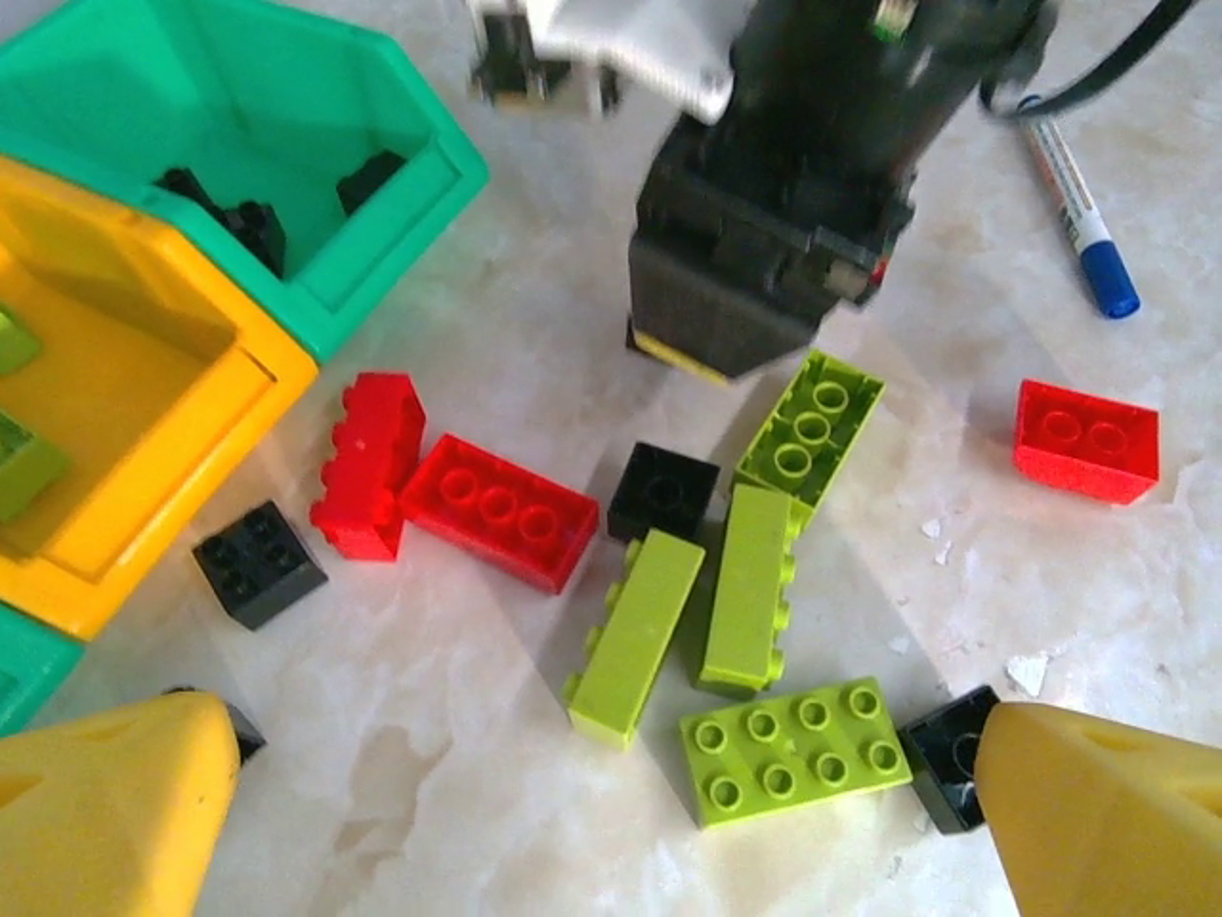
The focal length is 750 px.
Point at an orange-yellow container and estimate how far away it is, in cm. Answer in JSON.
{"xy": [163, 373], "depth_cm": 31.5}
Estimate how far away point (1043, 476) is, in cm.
27.7
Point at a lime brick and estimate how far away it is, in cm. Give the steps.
Pixel: (791, 753)
Opposite edges: (692, 773), (894, 729)
Size in the image = √((894 - 692)² + (773 - 729)²) = 207 px
True size ≈ 6.2 cm
Depth = focal length · true size / size in the image = 750 · 6.2 / 207 = 22.5 cm
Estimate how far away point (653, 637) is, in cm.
22.8
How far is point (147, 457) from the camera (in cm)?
24.7
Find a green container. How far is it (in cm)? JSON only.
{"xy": [273, 100], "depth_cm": 35.1}
